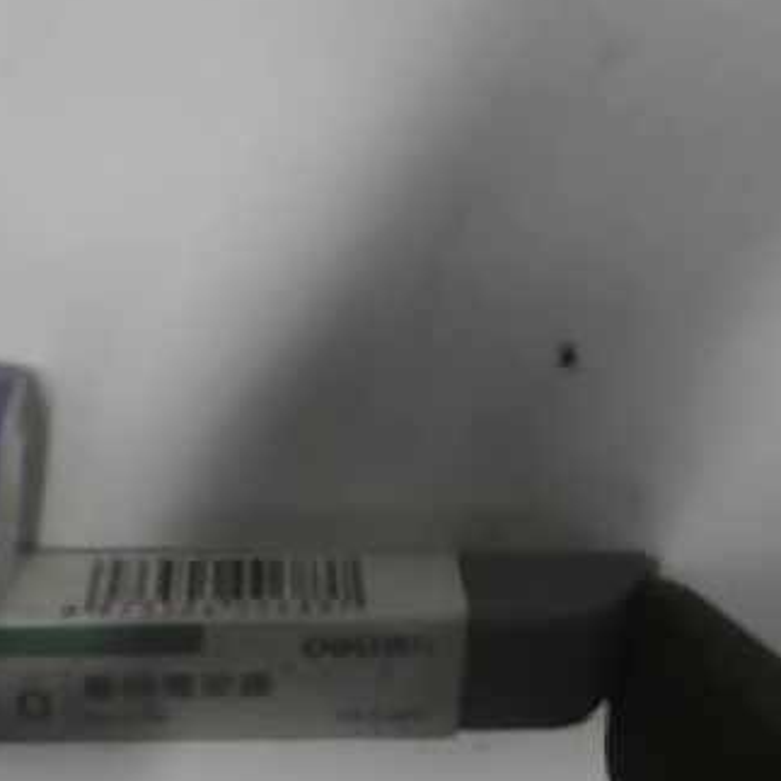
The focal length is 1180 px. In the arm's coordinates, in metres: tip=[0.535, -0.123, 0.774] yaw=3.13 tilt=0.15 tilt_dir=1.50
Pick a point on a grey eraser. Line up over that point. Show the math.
Grey eraser: pixel (298, 641)
Spot straight below the gripper: (290, 687)
Error right in the picture ≈ 0.001 m
Error up in the picture ≈ 0.010 m
Picture right, in the arm's axes = (cos(yaw), sin(yaw)) = (cos(3.13), sin(3.13)) = (-1.000, 0.012)
Picture up, in the arm's axes = (-sin(yaw), cos(yaw)) = (-0.012, -1.000)
Move = error right × picture right + error up × picture up = 0.001 × (-1.000, 0.012) + 0.010 × (-0.012, -1.000) = (-0.001, -0.010) m
Target = tip + move = (0.535, -0.123) + (-0.001, -0.010) = (0.534, -0.133) m
Distance to move = √((-0.001)² + (-0.010)²) = 0.010 m
Lined up already (within 0.02 m)? 0.010 < 0.02, so yes
